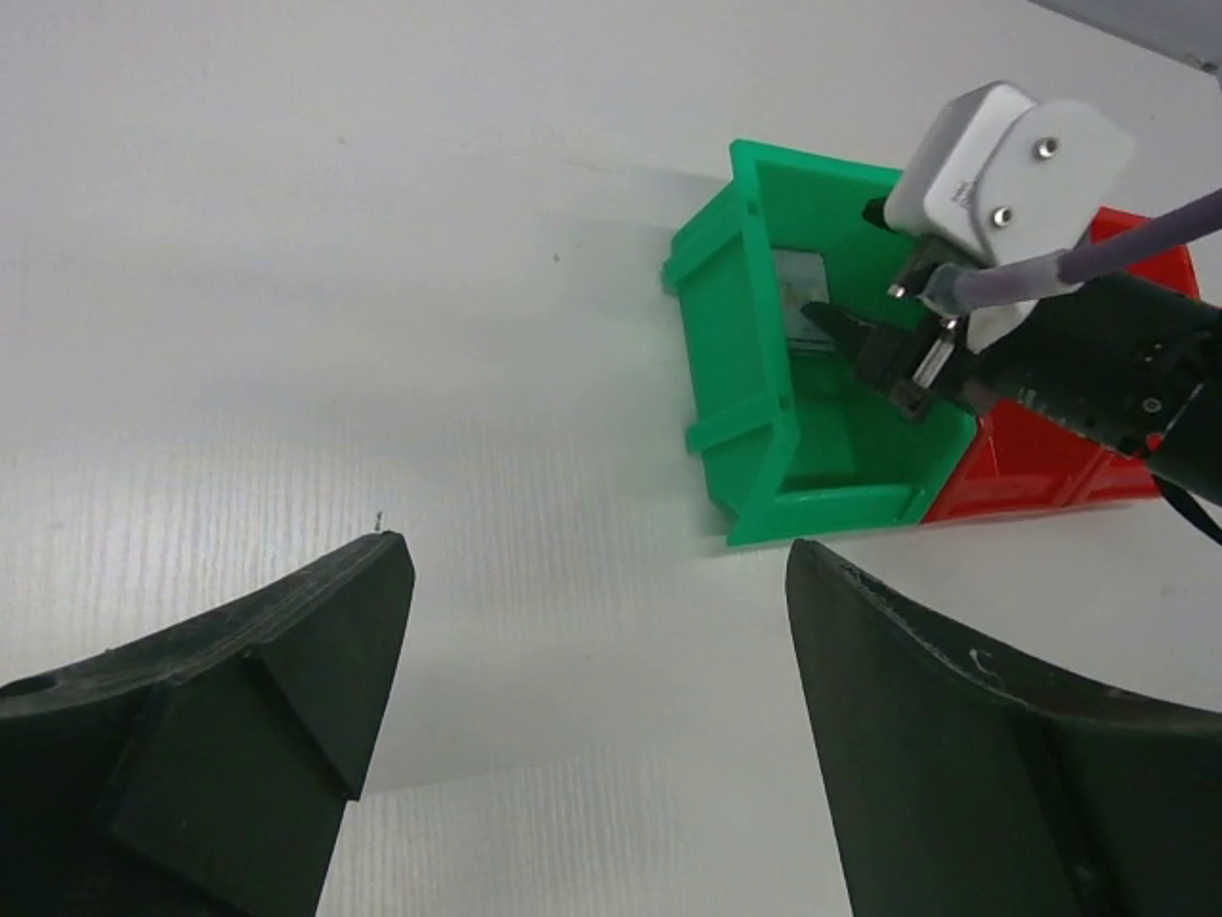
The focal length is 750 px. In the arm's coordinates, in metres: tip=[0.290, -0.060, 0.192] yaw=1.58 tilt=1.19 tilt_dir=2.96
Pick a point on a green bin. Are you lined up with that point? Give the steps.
Green bin: pixel (736, 392)
Going straight down, the gripper lands at: (419, 590)
Offset right in the image ≈ 0.128 m
Offset up in the image ≈ 0.092 m
Image right, in the arm's axes = (cos(yaw), sin(yaw)) = (cos(1.58), sin(1.58)) = (-0.009, 1.000)
Image up, in the arm's axes = (-sin(yaw), cos(yaw)) = (-1.000, -0.009)
Move = offset right * image right + offset up * image up = 0.128 * (-0.009, 1.000) + 0.092 * (-1.000, -0.009) = (-0.093, 0.127) m
Target = tip + move = (0.290, -0.060) + (-0.093, 0.127) = (0.197, 0.067) m
Distance to move = sqrt((-0.093)^2 + 0.127^2) = 0.157 m
Lined up (within 0.02 m)? 0.157 >= 0.02, so no
